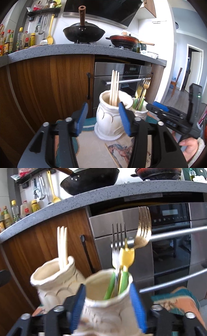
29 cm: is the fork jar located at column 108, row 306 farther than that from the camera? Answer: No.
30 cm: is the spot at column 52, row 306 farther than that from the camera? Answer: No.
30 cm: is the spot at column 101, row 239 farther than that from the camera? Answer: Yes.
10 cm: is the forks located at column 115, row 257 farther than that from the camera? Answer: Yes.
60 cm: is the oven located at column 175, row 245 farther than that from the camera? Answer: No.
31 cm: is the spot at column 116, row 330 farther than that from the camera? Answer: No.
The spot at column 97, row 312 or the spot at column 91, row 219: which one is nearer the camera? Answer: The spot at column 97, row 312.
